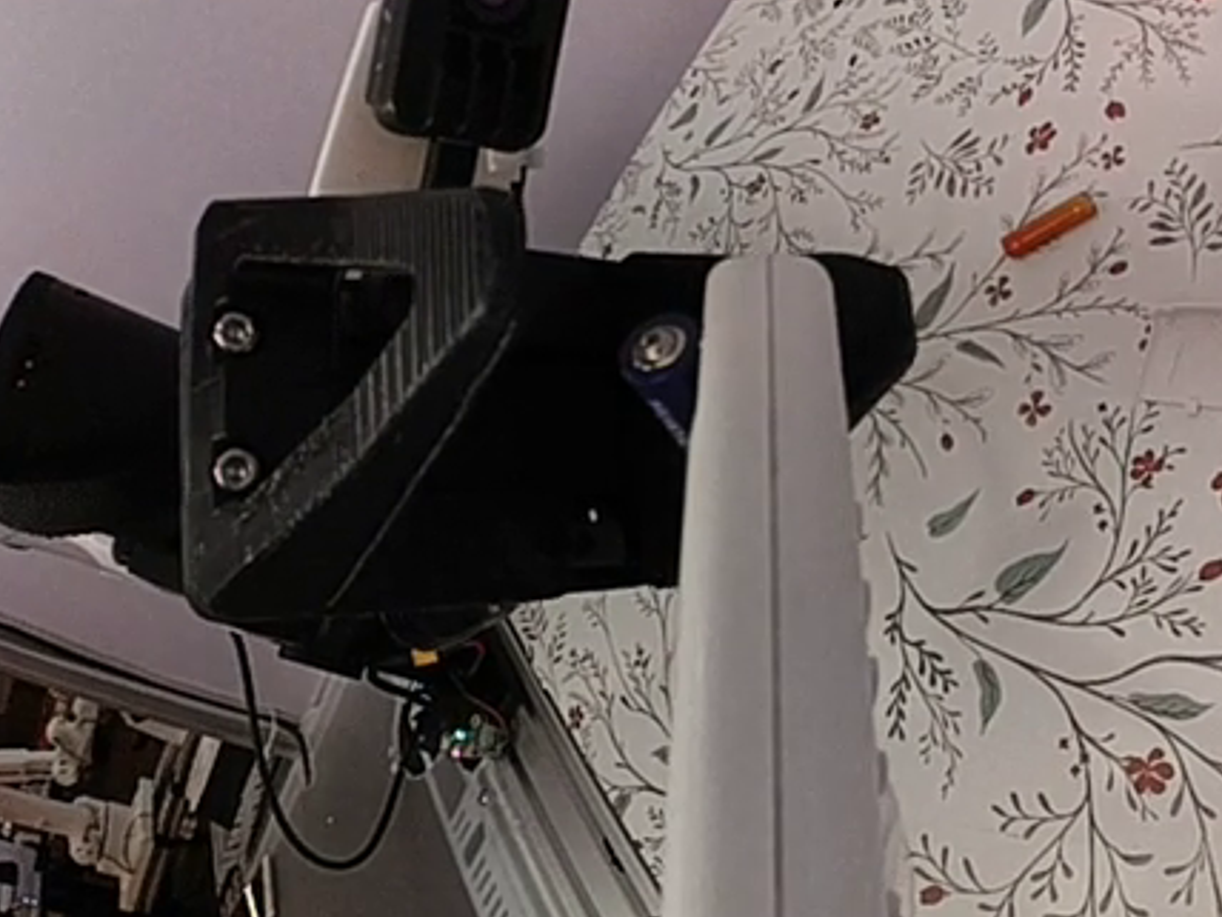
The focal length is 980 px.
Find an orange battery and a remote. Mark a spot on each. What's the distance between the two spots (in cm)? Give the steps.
Orange battery: pixel (1052, 224), depth ≈ 37.9 cm
Remote: pixel (769, 689), depth ≈ 7.4 cm
Offset in the image plane ≈ 16.4 cm
Depth offset = 37.9 - 7.4 = 30.5 cm
Distance = sqrt(offset in the image plane^2 + depth offset^2) = sqrt(16.4^2 + 30.5^2) = 34.6 cm
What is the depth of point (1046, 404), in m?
0.361
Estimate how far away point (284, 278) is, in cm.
13.7
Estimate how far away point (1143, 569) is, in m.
0.306
